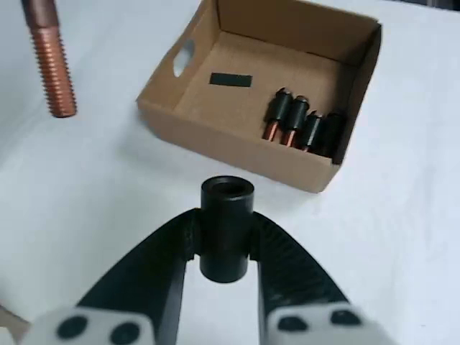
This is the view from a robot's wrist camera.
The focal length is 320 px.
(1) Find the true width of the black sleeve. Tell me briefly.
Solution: Just about 2.2 centimeters.
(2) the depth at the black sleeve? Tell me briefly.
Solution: Looks like 12.4 centimeters.
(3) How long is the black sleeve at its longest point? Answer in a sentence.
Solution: I'd guess 4.5 centimeters.
